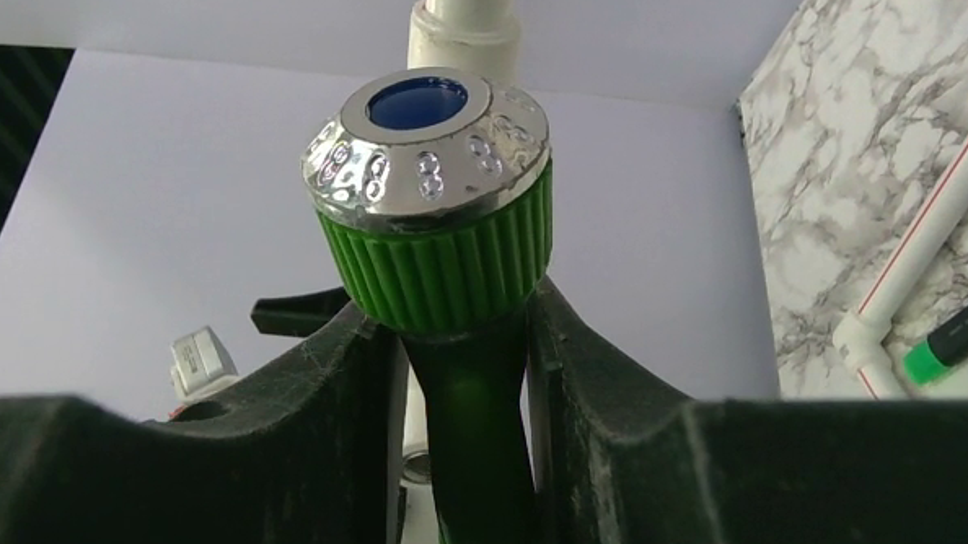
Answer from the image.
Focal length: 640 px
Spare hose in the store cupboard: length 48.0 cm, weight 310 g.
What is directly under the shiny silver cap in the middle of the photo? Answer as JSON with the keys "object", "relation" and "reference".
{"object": "green ribbed grip", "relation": "under", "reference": "shiny silver cap"}

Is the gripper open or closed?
The gripper is closed around an object held between its jaws.

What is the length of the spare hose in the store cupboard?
The spare hose is 48.0 cm long.

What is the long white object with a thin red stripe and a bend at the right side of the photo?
It is a white plastic pipe with an elbow joint.

